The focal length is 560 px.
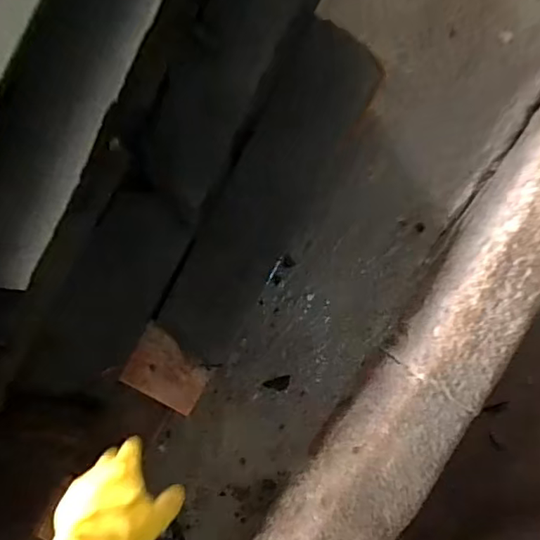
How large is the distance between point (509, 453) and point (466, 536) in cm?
15.4

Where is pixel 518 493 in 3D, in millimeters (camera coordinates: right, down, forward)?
(405, 363, 854)

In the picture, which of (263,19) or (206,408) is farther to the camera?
(206,408)

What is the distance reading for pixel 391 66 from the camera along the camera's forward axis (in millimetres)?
862

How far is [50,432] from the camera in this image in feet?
2.494

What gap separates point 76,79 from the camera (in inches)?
27.24

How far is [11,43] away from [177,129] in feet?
0.644

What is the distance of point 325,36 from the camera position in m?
0.761

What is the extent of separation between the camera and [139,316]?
78.1 centimetres

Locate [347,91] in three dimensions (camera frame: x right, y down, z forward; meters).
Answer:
(0.107, -0.236, 0.803)

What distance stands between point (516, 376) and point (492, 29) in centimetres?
51.5

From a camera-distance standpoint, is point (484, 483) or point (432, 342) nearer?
point (432, 342)

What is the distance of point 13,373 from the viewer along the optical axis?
740 millimetres

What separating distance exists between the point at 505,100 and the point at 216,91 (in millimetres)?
424

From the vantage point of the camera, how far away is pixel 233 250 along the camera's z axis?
799 mm

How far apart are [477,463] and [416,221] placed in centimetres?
40.2

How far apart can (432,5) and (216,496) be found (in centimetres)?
81.4

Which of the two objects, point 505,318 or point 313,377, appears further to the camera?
point 313,377

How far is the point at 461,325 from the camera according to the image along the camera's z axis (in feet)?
2.471

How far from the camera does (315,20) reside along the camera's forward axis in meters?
0.748

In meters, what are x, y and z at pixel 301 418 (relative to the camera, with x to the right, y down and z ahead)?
(0.051, 0.242, 0.889)
